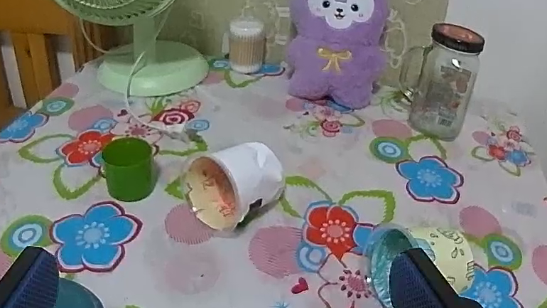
For my lab report, what is the width of the green cup? (in centimeters)
Answer:
4.8 centimetres
I'd like to know which is nearer the camera: the green cup or the purple plush.
Answer:
The green cup
